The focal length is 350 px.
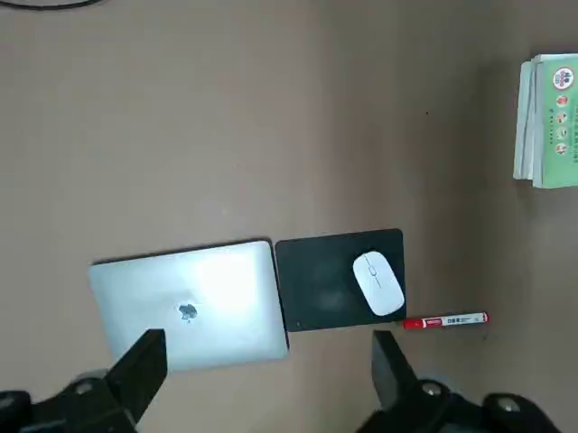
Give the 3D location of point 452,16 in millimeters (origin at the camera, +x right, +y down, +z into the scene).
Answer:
(235, -298, 504)

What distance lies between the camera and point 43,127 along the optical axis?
0.536 metres

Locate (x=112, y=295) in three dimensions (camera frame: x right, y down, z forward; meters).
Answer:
(-0.297, 0.123, 0.580)

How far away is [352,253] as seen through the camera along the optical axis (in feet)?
1.869

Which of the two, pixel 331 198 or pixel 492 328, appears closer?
pixel 331 198

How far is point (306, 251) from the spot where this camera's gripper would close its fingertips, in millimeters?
416

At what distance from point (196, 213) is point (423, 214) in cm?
36.4

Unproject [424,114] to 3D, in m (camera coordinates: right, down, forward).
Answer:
(0.205, -0.164, 0.532)

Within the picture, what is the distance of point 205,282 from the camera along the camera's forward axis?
1.884 ft

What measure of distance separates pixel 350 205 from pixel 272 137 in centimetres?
16.3

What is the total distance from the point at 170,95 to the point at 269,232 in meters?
0.259

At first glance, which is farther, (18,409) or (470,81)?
(470,81)

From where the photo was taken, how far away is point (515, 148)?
541mm

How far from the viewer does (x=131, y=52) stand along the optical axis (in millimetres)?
515

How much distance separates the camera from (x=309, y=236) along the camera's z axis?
0.569 meters

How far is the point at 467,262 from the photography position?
1.892ft

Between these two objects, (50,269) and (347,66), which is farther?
(50,269)

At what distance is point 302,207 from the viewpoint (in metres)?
0.560

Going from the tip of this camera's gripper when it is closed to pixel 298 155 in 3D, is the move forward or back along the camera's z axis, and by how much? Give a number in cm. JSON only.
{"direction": "forward", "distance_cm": 38.8}

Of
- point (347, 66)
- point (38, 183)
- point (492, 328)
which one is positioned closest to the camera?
point (347, 66)

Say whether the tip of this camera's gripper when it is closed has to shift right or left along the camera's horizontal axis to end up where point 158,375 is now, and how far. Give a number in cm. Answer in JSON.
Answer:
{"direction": "left", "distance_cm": 4.2}

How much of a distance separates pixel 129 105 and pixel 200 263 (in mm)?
267

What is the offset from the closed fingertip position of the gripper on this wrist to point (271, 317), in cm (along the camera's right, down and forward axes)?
(-2.4, 11.0, 43.1)

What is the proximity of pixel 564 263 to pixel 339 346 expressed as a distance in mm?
399

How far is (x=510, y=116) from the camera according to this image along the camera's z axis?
1.744 feet

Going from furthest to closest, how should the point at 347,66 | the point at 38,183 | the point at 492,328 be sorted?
the point at 492,328 > the point at 38,183 > the point at 347,66

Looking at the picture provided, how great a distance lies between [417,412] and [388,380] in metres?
0.029
